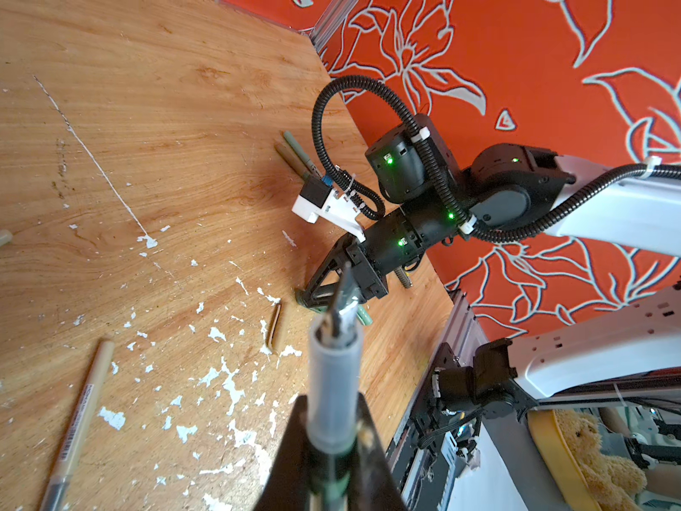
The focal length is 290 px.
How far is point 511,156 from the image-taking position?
0.951ft

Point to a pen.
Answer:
(334, 354)

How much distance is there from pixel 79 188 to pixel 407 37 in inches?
27.63

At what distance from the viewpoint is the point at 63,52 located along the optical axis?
0.884 feet

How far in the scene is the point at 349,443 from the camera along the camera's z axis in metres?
0.069

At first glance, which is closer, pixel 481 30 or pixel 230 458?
pixel 230 458

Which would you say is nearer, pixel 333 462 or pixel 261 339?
pixel 333 462

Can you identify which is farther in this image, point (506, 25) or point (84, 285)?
point (506, 25)

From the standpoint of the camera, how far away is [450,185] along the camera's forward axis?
287mm

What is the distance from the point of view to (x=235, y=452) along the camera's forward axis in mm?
262

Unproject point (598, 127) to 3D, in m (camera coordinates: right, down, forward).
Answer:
(0.472, -0.222, 0.550)

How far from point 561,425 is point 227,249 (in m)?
0.844

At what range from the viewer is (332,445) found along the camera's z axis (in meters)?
0.070

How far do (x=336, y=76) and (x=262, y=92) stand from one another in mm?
367

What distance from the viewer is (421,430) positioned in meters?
0.453

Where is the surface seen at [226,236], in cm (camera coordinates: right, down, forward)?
(-13.7, -2.2, 33.3)

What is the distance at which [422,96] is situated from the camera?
0.680m

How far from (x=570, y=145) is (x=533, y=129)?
0.071 meters
